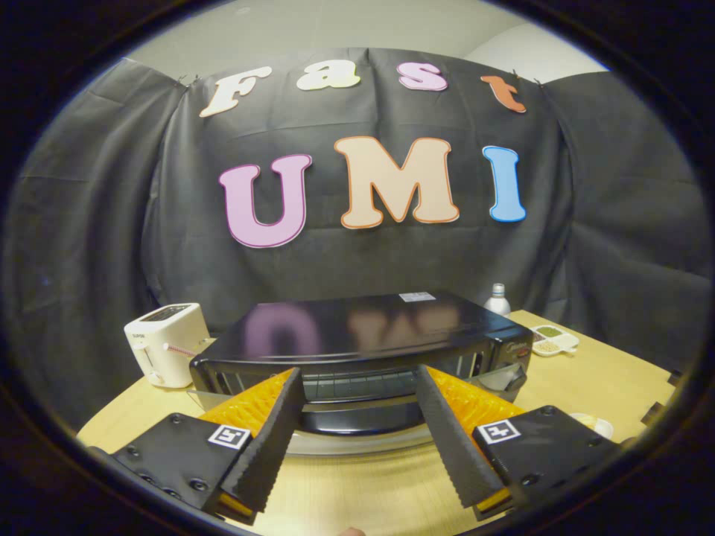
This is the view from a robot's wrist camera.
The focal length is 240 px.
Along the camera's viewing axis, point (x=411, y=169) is 62 centimeters out.
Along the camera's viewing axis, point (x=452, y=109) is 59 centimeters out.
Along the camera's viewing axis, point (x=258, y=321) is 28 centimeters out.
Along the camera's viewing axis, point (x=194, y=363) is 17 centimeters out.
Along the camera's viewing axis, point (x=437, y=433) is 8 centimeters out.
